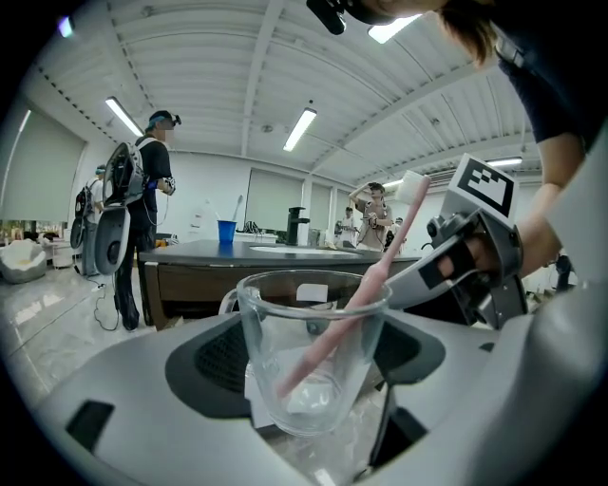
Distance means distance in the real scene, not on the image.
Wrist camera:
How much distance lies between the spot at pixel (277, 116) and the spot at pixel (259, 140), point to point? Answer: around 92.1 cm
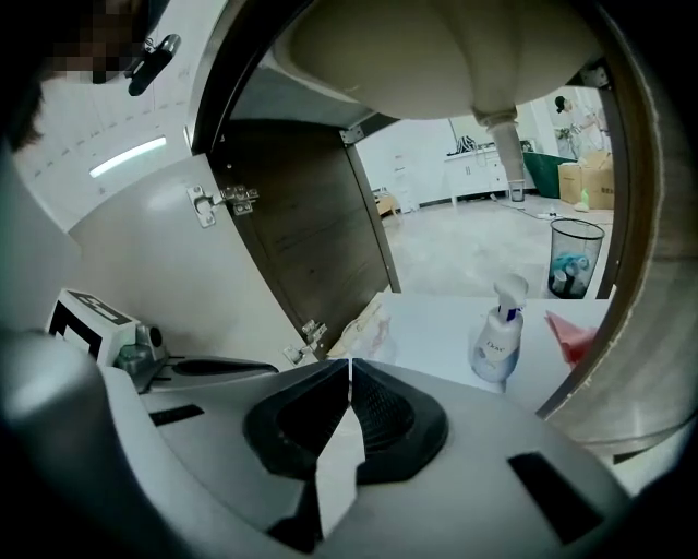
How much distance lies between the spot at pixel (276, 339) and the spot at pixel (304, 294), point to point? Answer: around 10.8 cm
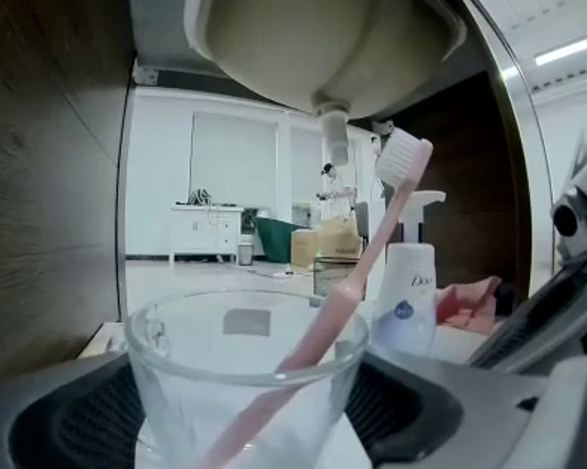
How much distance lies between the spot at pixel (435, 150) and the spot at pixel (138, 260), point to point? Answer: around 361.3 cm
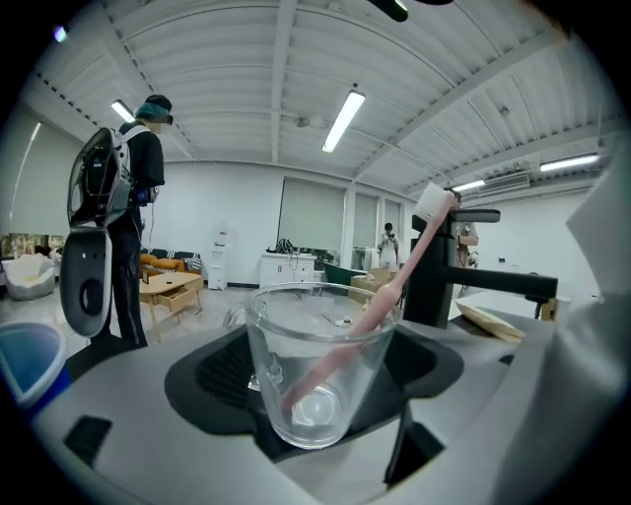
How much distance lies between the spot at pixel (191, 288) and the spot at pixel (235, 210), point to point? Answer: around 204.0 cm
